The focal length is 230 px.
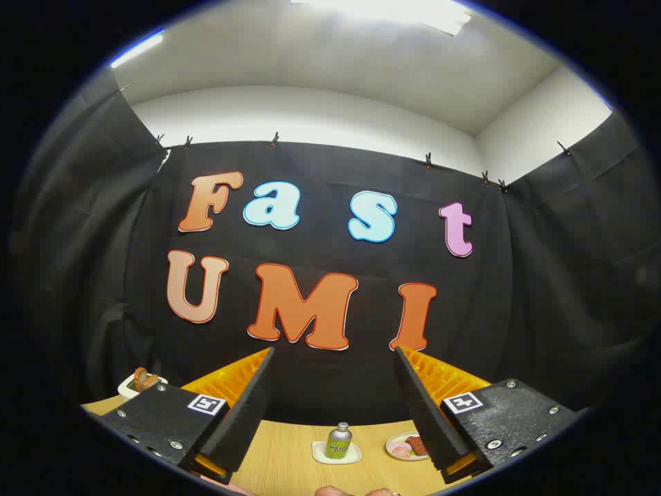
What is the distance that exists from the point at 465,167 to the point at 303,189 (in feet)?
3.417

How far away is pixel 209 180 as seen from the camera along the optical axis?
879 mm

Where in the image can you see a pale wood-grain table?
[297, 461]

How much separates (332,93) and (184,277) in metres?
1.625

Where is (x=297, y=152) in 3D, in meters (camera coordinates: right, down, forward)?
(-0.152, -0.504, 0.948)

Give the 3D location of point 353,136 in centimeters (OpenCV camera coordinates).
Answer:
(12.4, -72.4, 112.2)

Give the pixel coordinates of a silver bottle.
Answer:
(339, 441)

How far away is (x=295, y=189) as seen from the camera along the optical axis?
34.53 inches

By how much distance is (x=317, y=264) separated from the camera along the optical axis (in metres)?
0.787

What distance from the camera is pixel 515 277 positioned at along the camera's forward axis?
81.3 centimetres

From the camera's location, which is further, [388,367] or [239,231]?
[239,231]

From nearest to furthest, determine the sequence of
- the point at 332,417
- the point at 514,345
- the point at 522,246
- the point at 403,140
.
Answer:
the point at 332,417 → the point at 514,345 → the point at 522,246 → the point at 403,140

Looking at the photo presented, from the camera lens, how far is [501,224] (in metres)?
0.916

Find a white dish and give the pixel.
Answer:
(140, 383)

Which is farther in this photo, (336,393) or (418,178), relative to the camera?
(418,178)

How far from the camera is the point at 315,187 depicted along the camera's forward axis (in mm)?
884

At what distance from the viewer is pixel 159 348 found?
2.175ft

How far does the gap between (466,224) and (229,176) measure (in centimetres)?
109.0

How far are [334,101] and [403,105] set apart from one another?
24.15 inches

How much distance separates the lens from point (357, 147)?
1.077 meters
